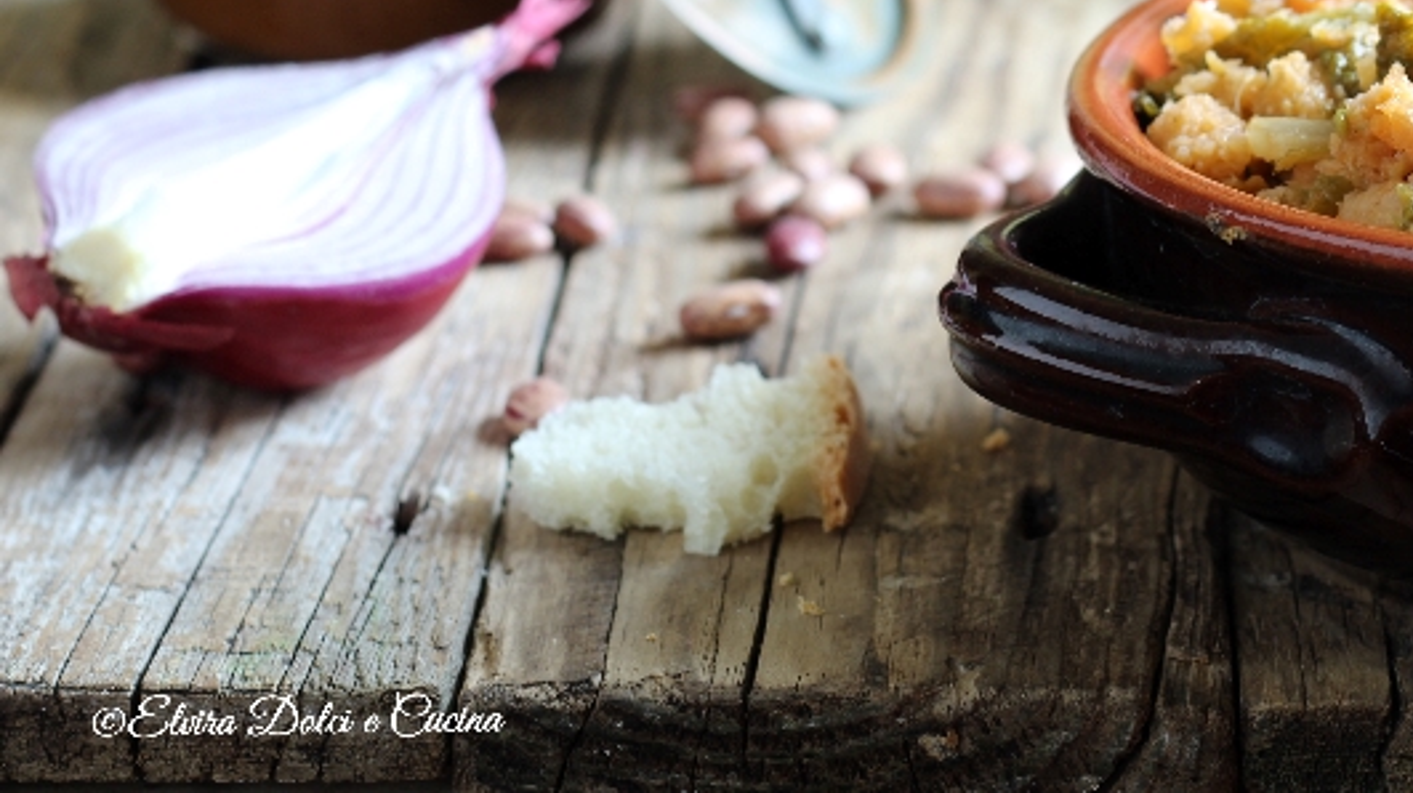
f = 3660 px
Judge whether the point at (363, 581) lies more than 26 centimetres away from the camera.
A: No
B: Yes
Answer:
B
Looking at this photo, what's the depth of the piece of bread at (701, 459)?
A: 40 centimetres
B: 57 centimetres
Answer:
B
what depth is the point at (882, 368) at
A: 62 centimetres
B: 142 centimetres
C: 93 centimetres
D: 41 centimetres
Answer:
A
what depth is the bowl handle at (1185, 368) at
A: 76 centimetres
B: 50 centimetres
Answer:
B
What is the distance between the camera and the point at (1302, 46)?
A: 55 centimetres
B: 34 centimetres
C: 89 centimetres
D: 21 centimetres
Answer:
A
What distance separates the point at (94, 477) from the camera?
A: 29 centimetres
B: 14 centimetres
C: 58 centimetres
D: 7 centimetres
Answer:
C
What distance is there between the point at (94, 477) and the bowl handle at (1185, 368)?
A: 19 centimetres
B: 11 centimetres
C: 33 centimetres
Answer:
A
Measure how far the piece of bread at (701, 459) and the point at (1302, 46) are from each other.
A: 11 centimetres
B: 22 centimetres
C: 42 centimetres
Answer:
A
